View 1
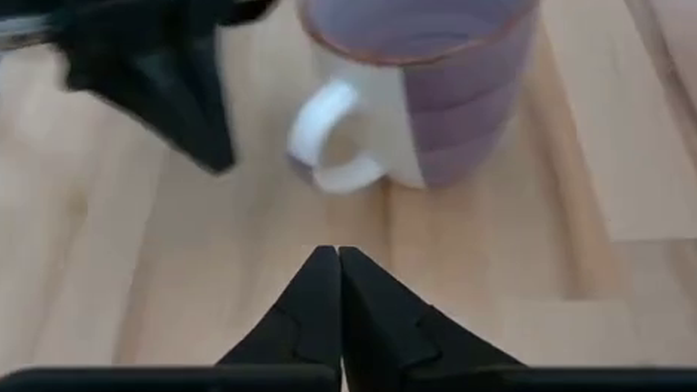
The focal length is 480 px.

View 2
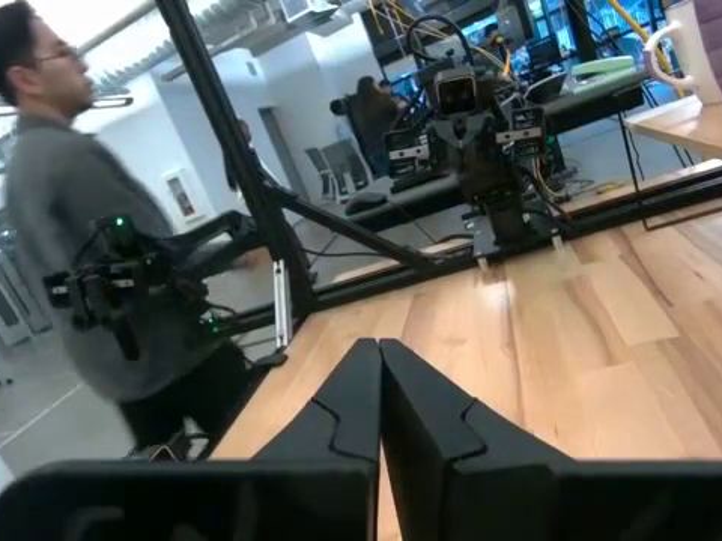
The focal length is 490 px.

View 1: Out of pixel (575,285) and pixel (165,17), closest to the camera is pixel (165,17).
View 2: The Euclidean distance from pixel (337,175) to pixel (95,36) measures 220.3 cm.
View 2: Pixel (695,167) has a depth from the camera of 72.3 cm.
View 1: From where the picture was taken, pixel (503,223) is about 23.4 cm away.
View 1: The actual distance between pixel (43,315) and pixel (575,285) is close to 26.5 cm.
